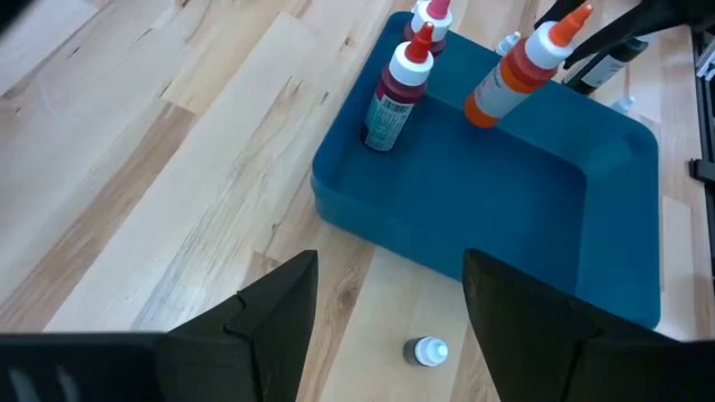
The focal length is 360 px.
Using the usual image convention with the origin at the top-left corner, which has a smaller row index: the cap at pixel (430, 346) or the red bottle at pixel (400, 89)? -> The red bottle
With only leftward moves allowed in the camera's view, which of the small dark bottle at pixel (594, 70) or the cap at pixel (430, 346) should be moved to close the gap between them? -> The small dark bottle
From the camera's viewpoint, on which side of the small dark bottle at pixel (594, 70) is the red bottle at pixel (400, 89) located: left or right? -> Left
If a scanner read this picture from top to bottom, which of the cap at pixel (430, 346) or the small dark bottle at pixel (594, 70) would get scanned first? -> The small dark bottle
